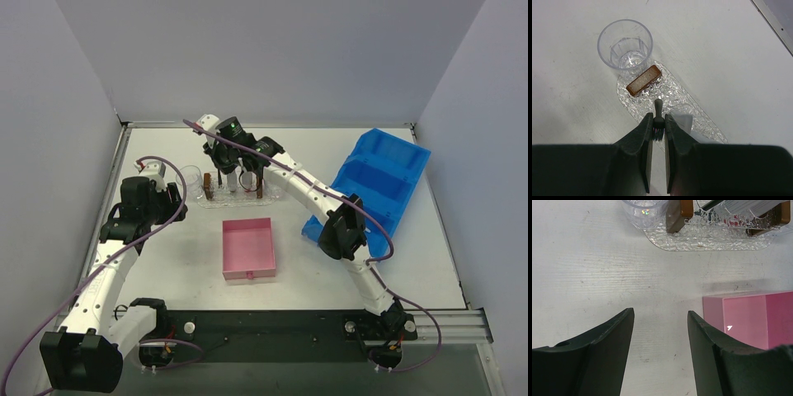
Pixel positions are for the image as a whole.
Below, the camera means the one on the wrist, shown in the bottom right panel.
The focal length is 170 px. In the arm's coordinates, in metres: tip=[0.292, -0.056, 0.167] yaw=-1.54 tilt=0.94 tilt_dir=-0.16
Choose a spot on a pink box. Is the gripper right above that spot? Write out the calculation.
Pink box: at (762, 318)
Spot straight below the gripper: (641, 306)
Gap right in the image: about 0.251 m
Gap up in the image: about -0.027 m
Image right, in the arm's axes = (cos(yaw), sin(yaw)) = (cos(-1.54), sin(-1.54)) = (0.031, -1.000)
Image up, in the arm's axes = (-sin(yaw), cos(yaw)) = (1.000, 0.031)
Move = gap right * image right + gap up * image up = 0.251 * (0.031, -1.000) + (-0.027) * (1.000, 0.031) = (-0.019, -0.252) m
Target = tip + move = (0.292, -0.056) + (-0.019, -0.252) = (0.273, -0.308) m
Length of the move = sqrt((-0.019)^2 + (-0.252)^2) = 0.253 m
Lined up (within 0.02 m)? 0.253 >= 0.02, so no
